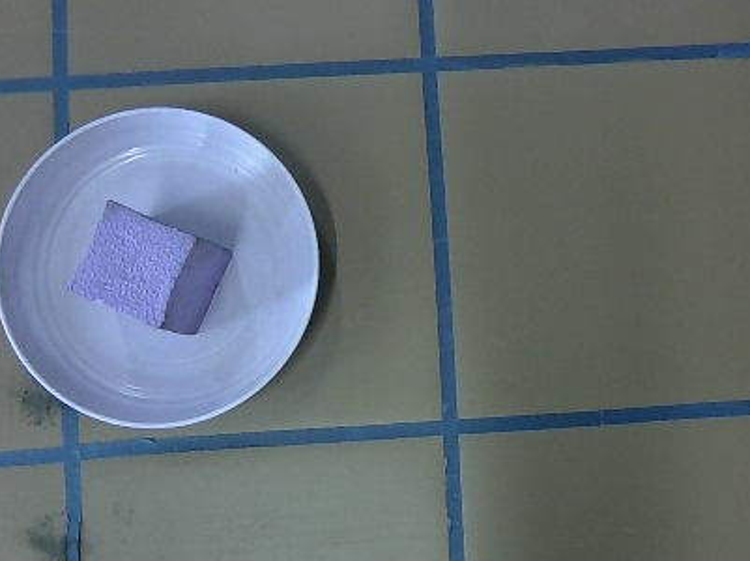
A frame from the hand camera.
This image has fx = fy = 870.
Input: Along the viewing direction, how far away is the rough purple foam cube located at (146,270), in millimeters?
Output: 483 millimeters
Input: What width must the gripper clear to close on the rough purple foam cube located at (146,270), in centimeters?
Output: 5.3 centimeters
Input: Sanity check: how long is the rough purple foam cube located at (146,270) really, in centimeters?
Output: 7.7 centimeters
